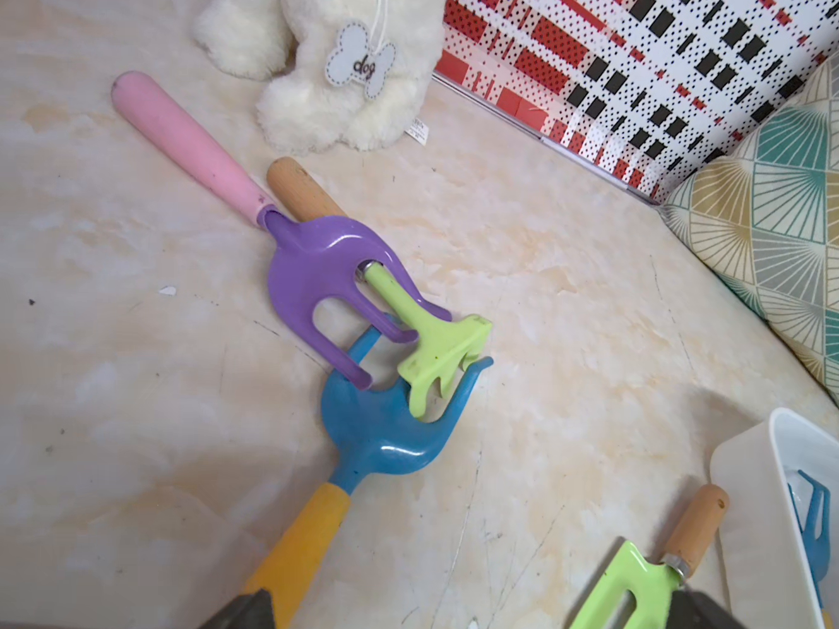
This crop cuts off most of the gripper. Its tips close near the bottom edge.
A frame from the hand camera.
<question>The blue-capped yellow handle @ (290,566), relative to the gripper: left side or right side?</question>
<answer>Left.</answer>
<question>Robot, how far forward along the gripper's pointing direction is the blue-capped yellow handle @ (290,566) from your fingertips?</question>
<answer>5.8 cm.</answer>
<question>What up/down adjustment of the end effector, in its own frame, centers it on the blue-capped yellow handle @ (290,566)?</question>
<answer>Down 5.4 cm.</answer>
